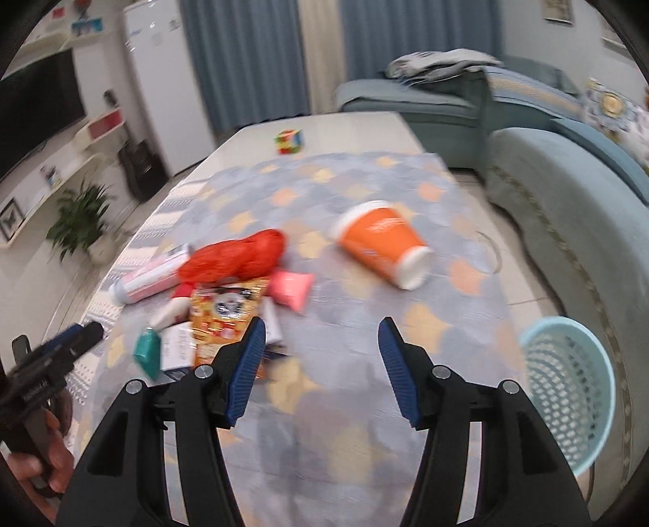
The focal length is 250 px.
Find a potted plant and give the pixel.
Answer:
(81, 219)

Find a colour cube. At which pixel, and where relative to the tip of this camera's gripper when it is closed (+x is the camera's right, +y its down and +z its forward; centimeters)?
[290,141], offset (-9.3, -36.6, 48.6)

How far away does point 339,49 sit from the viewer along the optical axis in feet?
4.92

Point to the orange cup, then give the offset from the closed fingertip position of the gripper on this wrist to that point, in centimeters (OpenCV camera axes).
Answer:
(381, 243), offset (6.3, -5.8, 14.5)

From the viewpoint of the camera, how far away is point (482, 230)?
0.90 metres

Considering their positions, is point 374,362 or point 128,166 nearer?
point 374,362

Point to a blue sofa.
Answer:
(568,195)

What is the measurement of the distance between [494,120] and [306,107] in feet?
5.20

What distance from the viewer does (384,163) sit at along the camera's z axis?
502 mm

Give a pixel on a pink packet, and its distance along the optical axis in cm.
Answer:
[290,288], 27.9 cm

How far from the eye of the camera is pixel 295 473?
156mm

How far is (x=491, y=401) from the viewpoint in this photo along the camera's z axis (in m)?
0.06

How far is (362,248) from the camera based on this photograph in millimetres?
290

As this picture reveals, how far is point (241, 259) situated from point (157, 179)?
2.06 metres

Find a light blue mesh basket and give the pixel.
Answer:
(568,389)

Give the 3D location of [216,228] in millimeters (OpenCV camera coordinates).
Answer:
(-194, -64, 417)

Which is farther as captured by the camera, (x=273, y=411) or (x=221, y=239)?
(x=221, y=239)

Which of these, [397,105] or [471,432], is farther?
[397,105]

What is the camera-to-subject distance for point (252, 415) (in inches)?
7.80

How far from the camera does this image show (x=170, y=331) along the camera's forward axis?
227mm

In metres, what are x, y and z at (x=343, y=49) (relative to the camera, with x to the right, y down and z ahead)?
(0.156, -1.771, 1.496)

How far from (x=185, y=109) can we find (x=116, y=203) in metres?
0.92

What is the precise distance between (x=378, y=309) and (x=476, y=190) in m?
1.19
